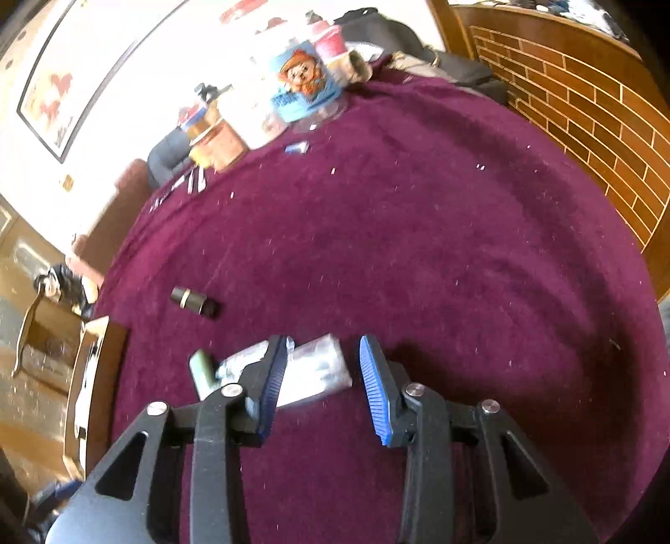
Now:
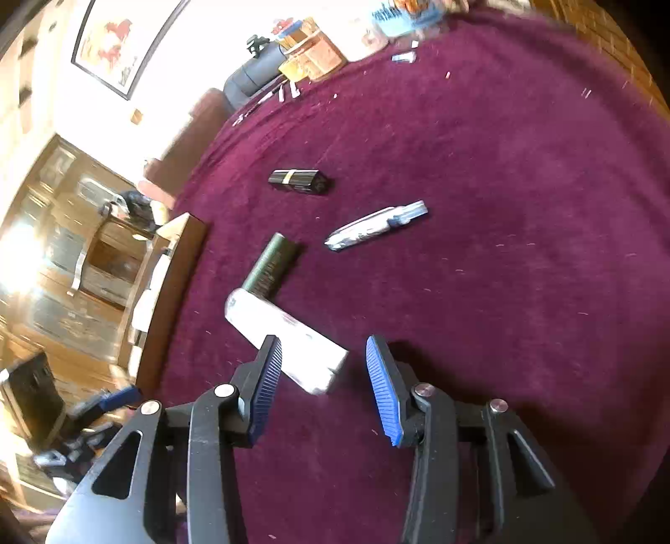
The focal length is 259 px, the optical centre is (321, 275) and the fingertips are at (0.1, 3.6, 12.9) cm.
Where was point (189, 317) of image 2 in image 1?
[121, 421]
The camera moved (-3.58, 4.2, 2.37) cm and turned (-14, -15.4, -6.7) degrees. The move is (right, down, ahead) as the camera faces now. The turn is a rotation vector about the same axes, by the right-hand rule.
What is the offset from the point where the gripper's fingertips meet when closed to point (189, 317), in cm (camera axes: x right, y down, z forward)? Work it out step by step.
In image 1: (121, 421)
Lens distortion: too large to triangulate
Depth by eye ≈ 27.7 cm
Right of the camera ≈ -15.8 cm
Down from the camera ≈ 5.1 cm
From the fingertips = (right, down, depth) - fingertips = (-15.8, 5.1, 27.7) - (0.1, 3.6, 12.9) = (-15.9, 1.5, 14.8) cm
If I closed now, would that point be between the fingertips? no
